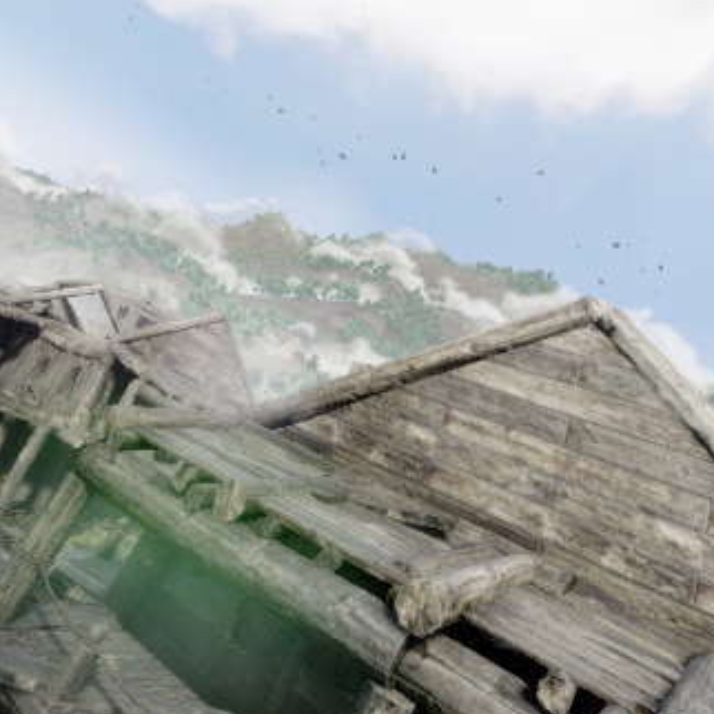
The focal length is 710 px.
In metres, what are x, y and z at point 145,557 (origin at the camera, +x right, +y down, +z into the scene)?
(-2.93, 2.72, 9.76)

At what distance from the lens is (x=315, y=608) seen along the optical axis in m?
6.37

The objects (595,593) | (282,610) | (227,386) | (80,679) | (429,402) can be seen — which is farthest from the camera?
(227,386)

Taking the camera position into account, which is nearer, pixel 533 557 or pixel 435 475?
pixel 533 557

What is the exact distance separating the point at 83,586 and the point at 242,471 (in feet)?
12.2

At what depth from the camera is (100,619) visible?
30.9ft

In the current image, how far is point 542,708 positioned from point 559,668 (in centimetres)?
33

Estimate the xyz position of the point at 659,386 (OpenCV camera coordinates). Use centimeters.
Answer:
(323, 29, 820)

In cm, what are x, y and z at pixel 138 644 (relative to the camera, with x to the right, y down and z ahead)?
(-288, 369, 937)

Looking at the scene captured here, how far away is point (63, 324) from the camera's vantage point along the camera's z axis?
27.3m

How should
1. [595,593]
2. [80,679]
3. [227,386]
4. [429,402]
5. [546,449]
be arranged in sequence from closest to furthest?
1. [80,679]
2. [595,593]
3. [546,449]
4. [429,402]
5. [227,386]

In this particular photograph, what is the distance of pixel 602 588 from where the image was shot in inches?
311

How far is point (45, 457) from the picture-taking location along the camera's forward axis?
76.0 feet

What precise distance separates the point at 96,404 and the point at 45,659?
683 inches

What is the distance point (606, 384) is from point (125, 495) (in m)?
5.57

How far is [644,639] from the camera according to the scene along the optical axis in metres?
7.36

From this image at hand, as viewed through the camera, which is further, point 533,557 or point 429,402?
point 429,402

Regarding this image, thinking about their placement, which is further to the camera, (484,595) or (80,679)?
(80,679)

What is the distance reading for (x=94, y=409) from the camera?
23.9 m

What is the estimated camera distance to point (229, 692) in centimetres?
876

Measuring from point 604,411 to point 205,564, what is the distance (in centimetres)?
468

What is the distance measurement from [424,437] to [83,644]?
4578 millimetres

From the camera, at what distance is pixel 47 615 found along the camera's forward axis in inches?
345
